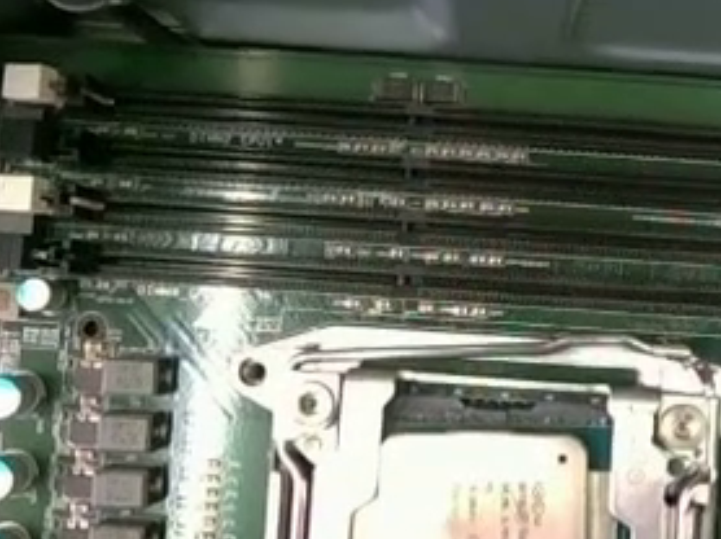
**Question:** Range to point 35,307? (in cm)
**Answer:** ~20.1 centimeters.

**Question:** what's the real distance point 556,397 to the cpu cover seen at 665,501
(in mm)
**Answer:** ~28 millimeters.

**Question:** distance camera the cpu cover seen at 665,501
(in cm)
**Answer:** ~18.4 centimeters.

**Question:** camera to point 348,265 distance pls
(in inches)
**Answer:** ~7.8 inches.

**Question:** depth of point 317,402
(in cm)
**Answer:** ~19.5 centimeters.

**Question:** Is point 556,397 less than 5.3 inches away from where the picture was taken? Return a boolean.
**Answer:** False

